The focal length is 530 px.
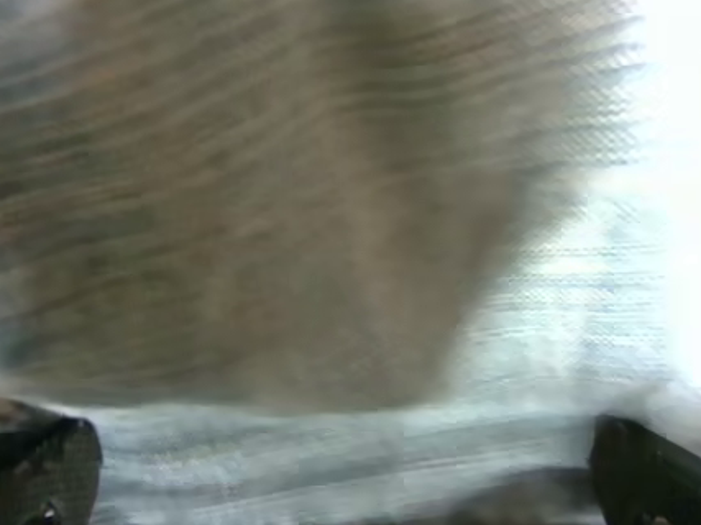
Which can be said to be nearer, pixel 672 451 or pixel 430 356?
pixel 672 451

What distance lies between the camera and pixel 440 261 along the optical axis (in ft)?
0.308

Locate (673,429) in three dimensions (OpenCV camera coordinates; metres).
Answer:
(0.058, 0.030, 0.095)

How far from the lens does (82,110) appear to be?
0.092m

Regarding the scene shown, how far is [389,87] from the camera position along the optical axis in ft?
0.278

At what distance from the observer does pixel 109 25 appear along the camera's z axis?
0.087 meters

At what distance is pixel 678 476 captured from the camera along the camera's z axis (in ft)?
0.238

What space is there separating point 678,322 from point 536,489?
0.042m

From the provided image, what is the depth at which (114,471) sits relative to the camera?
0.370 ft

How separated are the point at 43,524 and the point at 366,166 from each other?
7.6 cm

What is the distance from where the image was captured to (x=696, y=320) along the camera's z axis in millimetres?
90

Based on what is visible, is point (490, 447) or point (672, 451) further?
point (490, 447)

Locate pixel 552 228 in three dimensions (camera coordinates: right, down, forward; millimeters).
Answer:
(34, -6, 90)

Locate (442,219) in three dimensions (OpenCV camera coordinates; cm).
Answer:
(1.6, -0.8, 9.2)

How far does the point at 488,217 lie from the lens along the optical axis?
9.0cm

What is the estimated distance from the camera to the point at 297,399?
4.20 inches

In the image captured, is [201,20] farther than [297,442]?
No

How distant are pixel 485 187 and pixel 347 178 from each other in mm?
23
